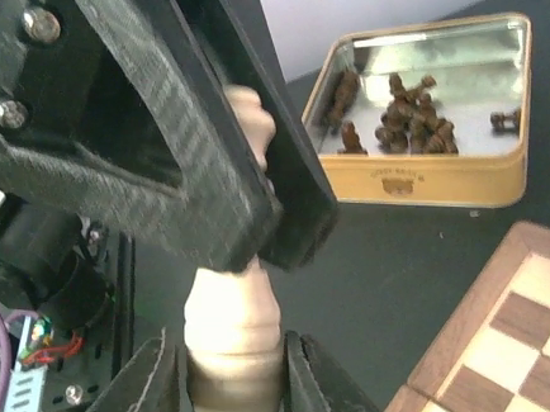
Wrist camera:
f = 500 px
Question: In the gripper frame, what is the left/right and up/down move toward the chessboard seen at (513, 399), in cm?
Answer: right: 16.2, down: 15.6

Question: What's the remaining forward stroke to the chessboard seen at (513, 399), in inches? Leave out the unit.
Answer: 5.0

